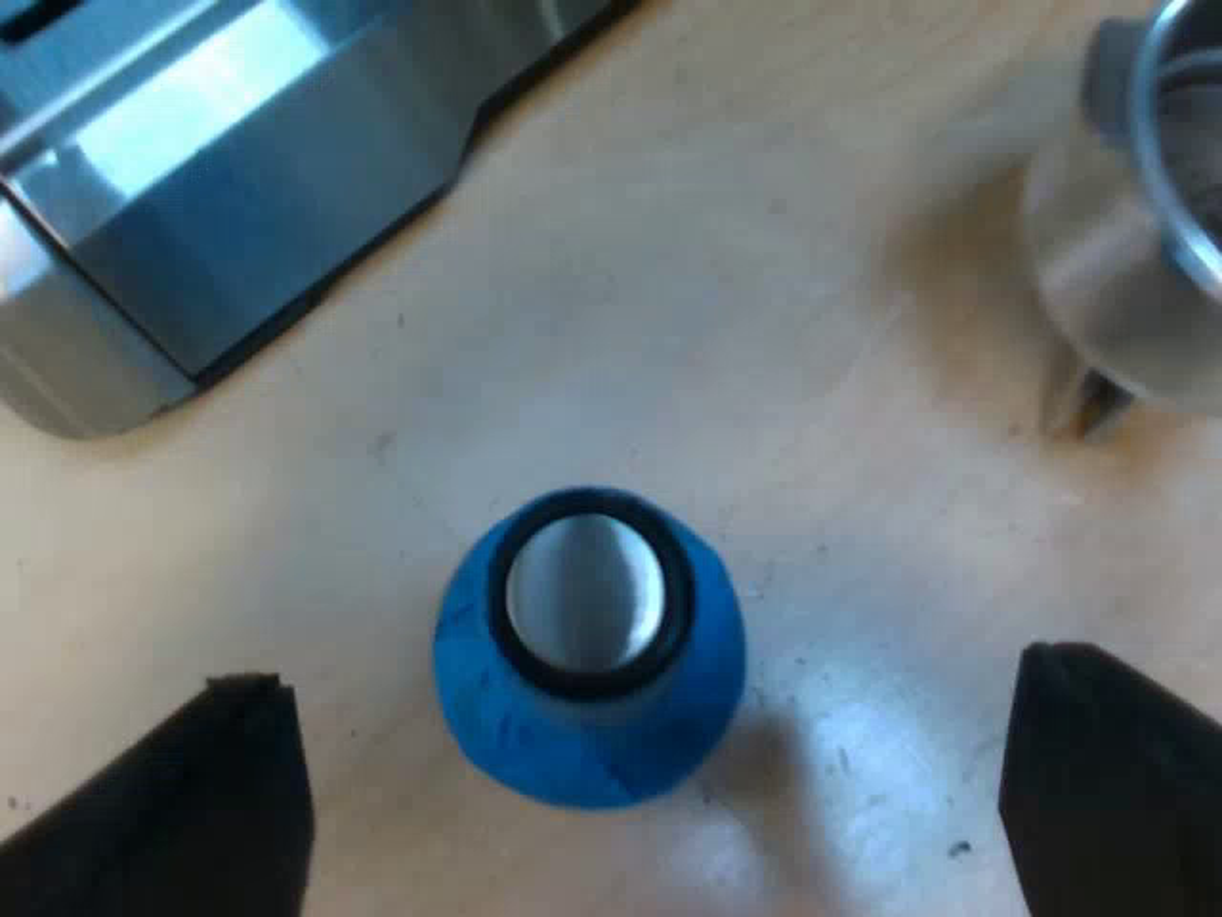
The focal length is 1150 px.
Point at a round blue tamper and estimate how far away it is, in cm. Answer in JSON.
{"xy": [592, 644], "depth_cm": 12.8}
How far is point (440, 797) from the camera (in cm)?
19.0
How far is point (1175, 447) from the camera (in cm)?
21.0
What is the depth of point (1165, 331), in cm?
15.8
